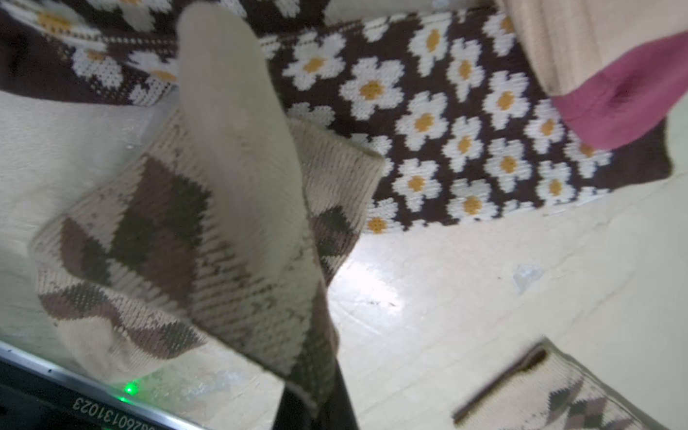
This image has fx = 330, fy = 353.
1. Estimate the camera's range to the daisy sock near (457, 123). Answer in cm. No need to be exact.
~12 cm
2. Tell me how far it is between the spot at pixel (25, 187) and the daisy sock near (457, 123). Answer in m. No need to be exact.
~0.17 m
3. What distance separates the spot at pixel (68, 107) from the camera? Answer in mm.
~113 mm
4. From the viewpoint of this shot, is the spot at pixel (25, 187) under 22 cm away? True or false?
True
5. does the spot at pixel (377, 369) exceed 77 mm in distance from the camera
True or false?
True
